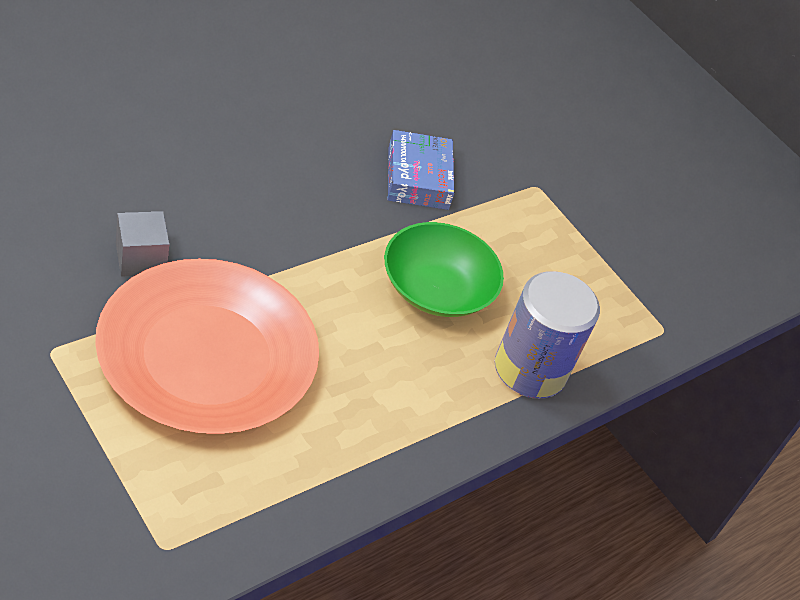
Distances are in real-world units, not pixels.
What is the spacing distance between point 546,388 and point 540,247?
8.22 inches

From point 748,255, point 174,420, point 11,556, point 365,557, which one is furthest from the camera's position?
point 365,557

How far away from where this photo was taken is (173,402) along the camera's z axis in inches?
45.47

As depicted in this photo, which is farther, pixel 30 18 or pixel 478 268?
pixel 30 18

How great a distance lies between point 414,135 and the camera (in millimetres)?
1426

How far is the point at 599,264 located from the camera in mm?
1393

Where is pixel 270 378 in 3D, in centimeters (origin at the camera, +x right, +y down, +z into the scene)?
(-11.9, 7.2, 119.6)

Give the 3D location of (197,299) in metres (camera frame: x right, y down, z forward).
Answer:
(-0.194, 0.000, 1.239)

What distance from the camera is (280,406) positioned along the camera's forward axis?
45.74 inches

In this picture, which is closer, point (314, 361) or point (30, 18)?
point (314, 361)

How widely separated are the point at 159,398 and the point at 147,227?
17.9 centimetres

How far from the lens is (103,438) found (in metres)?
1.12

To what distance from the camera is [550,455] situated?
202.4 cm

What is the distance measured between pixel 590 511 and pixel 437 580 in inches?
11.07

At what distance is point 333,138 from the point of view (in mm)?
1437

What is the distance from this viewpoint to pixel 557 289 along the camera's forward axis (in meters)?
1.20

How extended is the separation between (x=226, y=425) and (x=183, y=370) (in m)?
0.08
